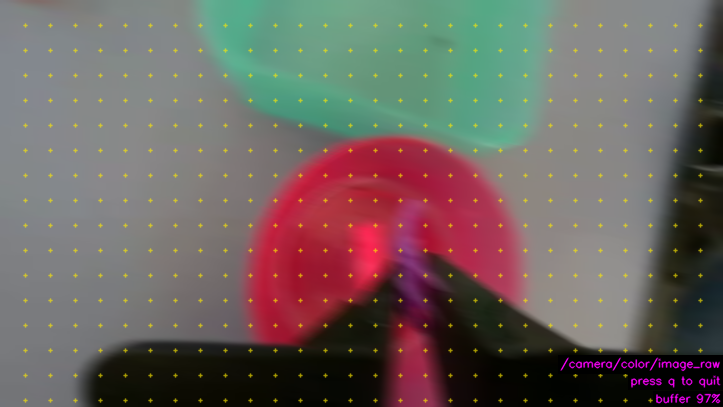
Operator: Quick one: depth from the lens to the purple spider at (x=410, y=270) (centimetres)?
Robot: 9.7 centimetres
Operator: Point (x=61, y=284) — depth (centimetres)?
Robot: 15.5 centimetres
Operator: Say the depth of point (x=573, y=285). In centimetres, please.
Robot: 23.9 centimetres
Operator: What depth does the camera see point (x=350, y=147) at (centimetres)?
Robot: 14.4 centimetres
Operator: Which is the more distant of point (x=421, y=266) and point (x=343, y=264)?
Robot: point (x=343, y=264)
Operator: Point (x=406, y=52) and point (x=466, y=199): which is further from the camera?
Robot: point (x=406, y=52)
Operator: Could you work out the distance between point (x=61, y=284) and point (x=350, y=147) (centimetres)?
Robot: 13.5 centimetres
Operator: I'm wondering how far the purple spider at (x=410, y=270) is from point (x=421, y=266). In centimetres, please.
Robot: 0.3 centimetres
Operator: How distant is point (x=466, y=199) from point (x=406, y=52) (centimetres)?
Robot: 9.2 centimetres
